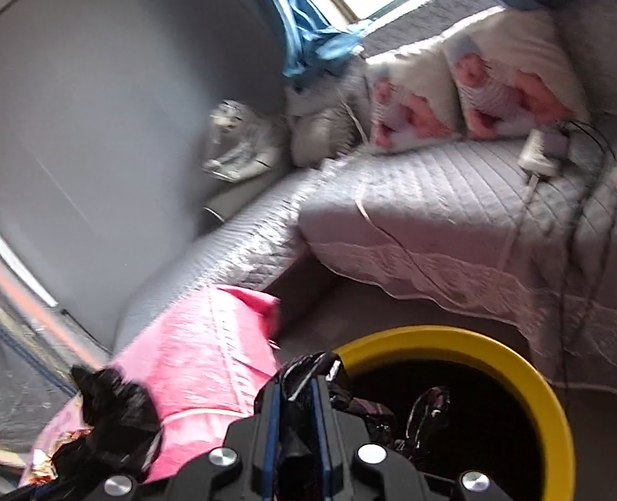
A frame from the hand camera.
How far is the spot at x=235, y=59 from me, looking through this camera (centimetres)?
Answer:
About 207 cm.
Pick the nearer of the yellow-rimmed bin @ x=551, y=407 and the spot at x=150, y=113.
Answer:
The yellow-rimmed bin @ x=551, y=407 is nearer the lens.
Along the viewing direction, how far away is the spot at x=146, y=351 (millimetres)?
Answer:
Looks like 547 mm.
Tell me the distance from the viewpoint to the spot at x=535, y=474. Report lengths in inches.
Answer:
The camera is 5 in from the spot at x=535, y=474.
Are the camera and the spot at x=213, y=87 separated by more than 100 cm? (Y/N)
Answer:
Y
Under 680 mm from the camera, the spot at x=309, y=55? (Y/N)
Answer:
N
